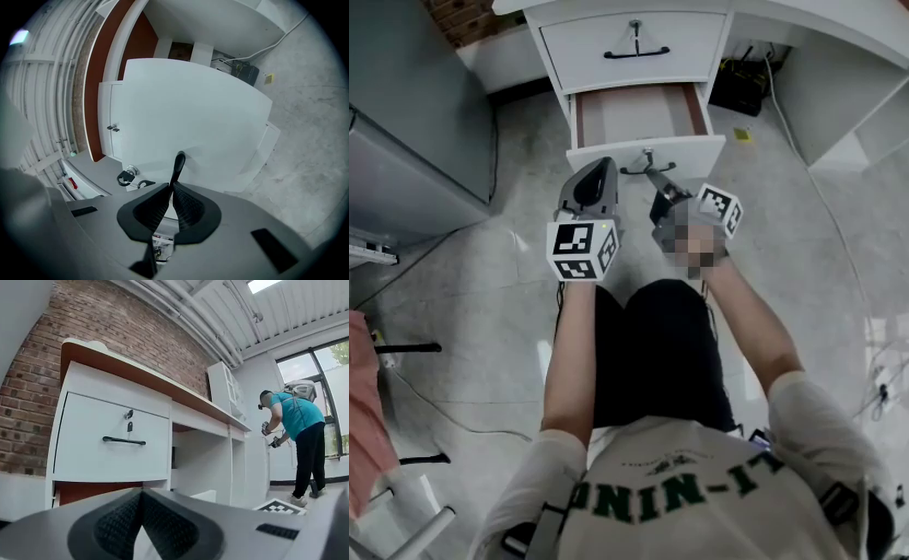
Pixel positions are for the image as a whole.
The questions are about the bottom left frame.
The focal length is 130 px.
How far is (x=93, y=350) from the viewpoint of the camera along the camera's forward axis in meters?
0.21

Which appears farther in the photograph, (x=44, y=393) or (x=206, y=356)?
(x=206, y=356)

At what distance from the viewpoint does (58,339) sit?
0.56 meters

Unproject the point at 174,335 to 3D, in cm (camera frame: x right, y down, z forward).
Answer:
(4.9, -115.4, 164.2)

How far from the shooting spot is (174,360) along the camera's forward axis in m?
1.48

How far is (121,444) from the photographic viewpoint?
27.5 cm

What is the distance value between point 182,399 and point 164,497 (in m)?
0.40

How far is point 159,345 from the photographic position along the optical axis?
1.33m

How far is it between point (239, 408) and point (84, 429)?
2258 mm

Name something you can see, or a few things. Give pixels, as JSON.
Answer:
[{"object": "teal shirt", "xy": [302, 414]}]

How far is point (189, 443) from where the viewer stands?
0.93m

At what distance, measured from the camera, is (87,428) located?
22.3cm

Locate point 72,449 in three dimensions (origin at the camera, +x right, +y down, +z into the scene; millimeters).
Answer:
(-192, 55, 193)

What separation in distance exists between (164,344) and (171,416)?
52.06 inches

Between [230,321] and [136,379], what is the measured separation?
272.6 cm

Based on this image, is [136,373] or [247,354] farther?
[247,354]

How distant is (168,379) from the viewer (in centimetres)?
35.0

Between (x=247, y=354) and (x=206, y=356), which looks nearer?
(x=206, y=356)
